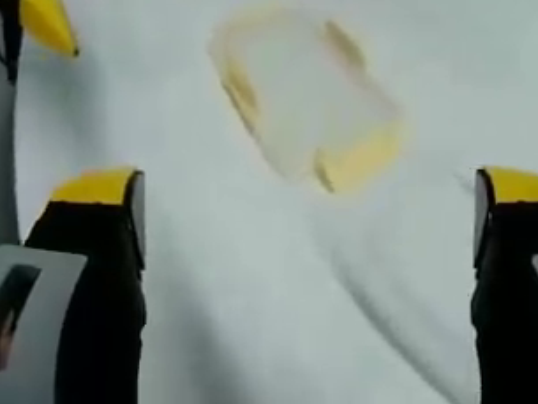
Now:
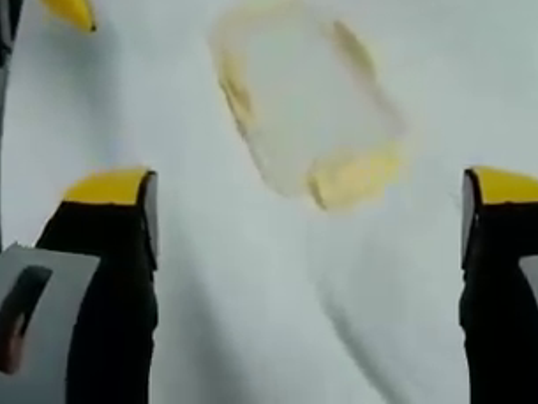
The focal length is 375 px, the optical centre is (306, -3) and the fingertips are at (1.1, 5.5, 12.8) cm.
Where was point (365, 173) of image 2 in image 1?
[369, 157]
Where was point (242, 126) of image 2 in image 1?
[249, 123]
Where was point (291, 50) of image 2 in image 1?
[288, 52]
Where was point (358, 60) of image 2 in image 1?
[352, 57]
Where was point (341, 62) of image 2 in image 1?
[335, 60]
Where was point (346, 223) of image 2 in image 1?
[354, 202]
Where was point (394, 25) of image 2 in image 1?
[382, 25]
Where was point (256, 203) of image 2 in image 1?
[265, 191]
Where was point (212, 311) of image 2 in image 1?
[222, 298]
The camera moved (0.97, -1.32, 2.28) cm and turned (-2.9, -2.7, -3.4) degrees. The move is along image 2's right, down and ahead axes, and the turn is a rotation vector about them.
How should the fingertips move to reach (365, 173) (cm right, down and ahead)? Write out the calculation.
Same point in image 1: (369, 157)
Lens distortion: too large to triangulate
Estimated depth ≈ 22.3 cm
Right of the camera ≈ 3.9 cm
Down from the camera ≈ 11.5 cm
Offset = (right, down, depth) − fingertips = (3.9, 11.5, 22.3) − (1.1, 5.5, 12.8) = (2.8, 6.0, 9.5) cm
Is that point where the fingertips would close? no
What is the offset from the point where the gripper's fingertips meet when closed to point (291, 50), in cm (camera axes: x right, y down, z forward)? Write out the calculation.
Same point in image 1: (288, 52)
Lens distortion: small
Corrected for the turn = (288, 52) rotated by (2.9, 2.7, 3.4) degrees = (303, 32)
Disparity in y = 32 − 50 = -18 px
Pixels from centre = 32 − (-3) = 35 px
Depth = (focal length × move down − pixels from centre × move ahead) / disparity = (375 × (-1.32) − 35 × 2.28) / (-18) = (-495 − 79.8) / (-18) = -574.8 / (-18) = 31.9 cm
Right of the camera = (x − centre x) × depth / focal length = (291 − 306) × 31.9 / 375 = -1.3 cm
Down from the camera = (y − centre y) × depth / focal length = (50 − (-3)) × 31.9 / 375 = 4.5 cm
Offset = (right, down, depth) − fingertips = (-1.3, 4.5, 31.9) − (1.1, 5.5, 12.8) = (-2.4, -1.0, 19.1) cm
Is that point where the fingertips would close? no
